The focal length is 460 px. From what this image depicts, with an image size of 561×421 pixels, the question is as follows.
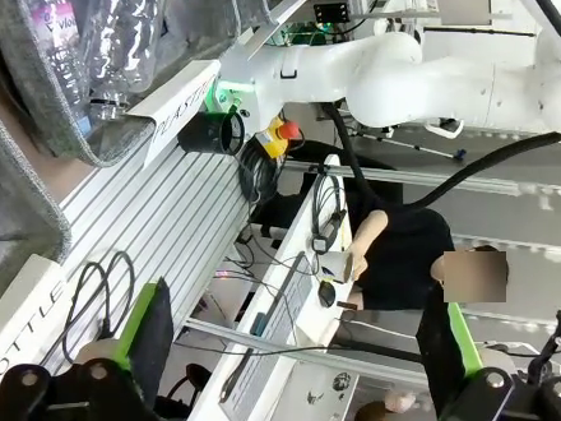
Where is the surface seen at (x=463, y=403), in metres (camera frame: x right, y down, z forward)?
(0.040, 0.042, 0.090)

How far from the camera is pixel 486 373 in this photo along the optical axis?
0.100m

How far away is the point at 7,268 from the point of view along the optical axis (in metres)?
0.374

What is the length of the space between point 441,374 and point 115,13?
527mm

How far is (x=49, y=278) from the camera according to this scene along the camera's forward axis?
0.359 meters

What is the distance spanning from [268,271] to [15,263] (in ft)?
2.871

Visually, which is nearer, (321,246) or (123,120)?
(123,120)

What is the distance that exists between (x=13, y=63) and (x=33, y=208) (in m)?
0.143

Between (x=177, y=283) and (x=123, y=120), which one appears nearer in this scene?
(x=123, y=120)

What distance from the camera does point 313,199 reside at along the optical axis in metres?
1.429

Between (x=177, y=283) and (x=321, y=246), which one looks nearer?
(x=177, y=283)

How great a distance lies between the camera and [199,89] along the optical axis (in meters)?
0.561

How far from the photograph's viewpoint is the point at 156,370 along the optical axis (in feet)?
0.407

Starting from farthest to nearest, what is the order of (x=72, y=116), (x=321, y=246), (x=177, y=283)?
(x=321, y=246)
(x=177, y=283)
(x=72, y=116)

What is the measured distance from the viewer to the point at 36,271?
0.355 meters

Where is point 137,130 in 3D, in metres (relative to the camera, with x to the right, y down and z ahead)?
(-0.157, -0.087, 0.486)

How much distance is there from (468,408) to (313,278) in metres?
1.327

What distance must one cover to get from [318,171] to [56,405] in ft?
4.565

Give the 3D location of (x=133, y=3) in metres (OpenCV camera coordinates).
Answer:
(-0.180, -0.256, 0.512)

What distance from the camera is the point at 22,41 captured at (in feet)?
1.130

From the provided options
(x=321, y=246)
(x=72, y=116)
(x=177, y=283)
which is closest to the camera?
(x=72, y=116)

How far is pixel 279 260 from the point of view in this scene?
1262mm

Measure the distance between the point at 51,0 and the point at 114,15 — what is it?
9.0 cm
